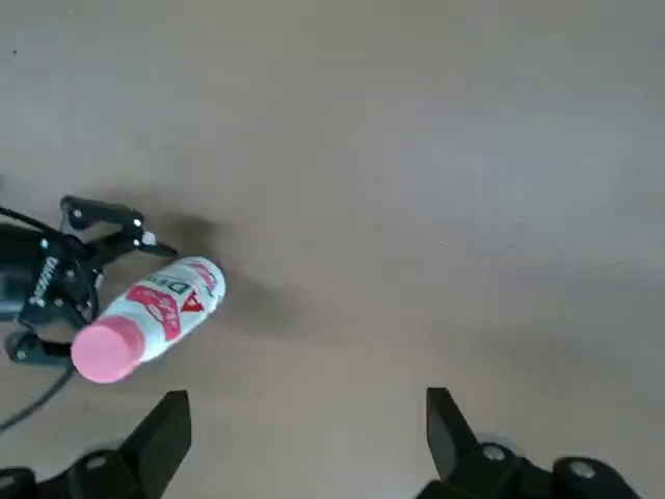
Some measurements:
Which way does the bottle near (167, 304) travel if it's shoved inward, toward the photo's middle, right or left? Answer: right
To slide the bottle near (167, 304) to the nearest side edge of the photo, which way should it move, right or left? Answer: left
